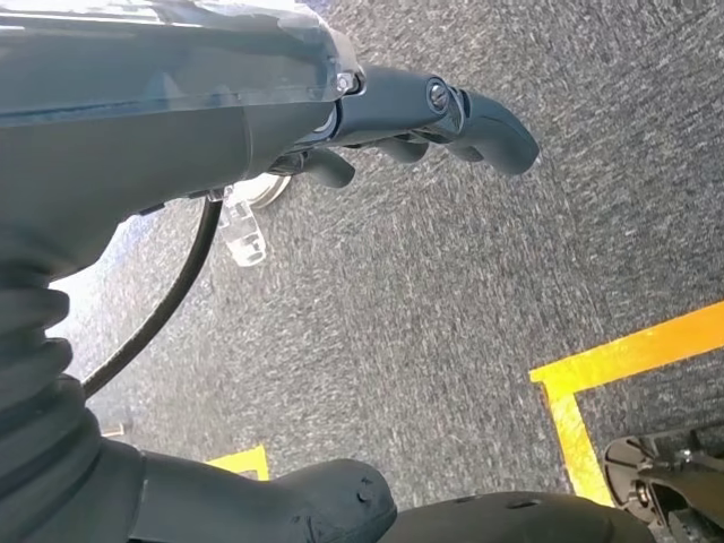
[request] Estimate how far from the lens the spot at pixel (516, 66) is. Roughly is fine. Don't use digits.
[reply] Thirty-seven centimetres
[request] Which one's nearer, the spot at pixel (619, 61) or the spot at pixel (401, 491)?
[reply] The spot at pixel (619, 61)
[request] So how far away from us is the spot at pixel (717, 370) in this picture? Roughly is fine. Don't use digits.
[reply] Twenty-seven centimetres
[request] Guess how far the spot at pixel (125, 307) is from the lens. Roughly is fine. Don't use digits.
[reply] Ninety-three centimetres
[request] Need to know the nearer one: the spot at pixel (214, 414) or the spot at pixel (585, 431).
[reply] The spot at pixel (585, 431)
[request] how far the spot at pixel (619, 61) from the spot at pixel (125, 307)
Roughly is fine. Don't use digits.
[reply] Eighty-eight centimetres
